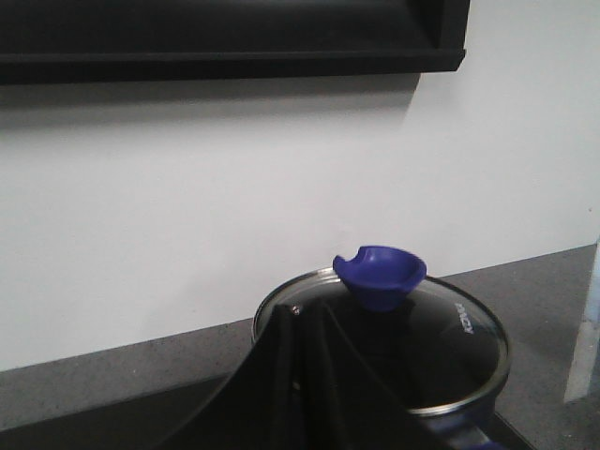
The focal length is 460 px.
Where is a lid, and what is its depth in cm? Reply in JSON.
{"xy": [438, 349], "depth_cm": 29.0}
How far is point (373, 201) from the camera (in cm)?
59.6
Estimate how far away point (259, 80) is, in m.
0.503
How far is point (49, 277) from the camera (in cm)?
47.5
